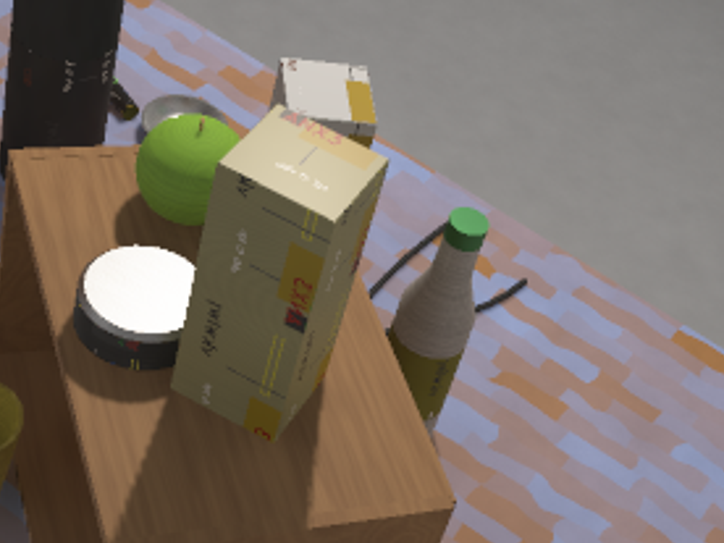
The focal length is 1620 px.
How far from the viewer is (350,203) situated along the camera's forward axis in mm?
894

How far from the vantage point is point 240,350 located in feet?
3.192

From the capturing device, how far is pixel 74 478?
121.1 centimetres

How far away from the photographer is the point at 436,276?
1199 mm

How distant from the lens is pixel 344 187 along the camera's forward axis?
0.903 m

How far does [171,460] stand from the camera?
98.3 centimetres

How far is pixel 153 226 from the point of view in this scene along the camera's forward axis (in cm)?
112.4

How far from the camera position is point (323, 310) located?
0.960m
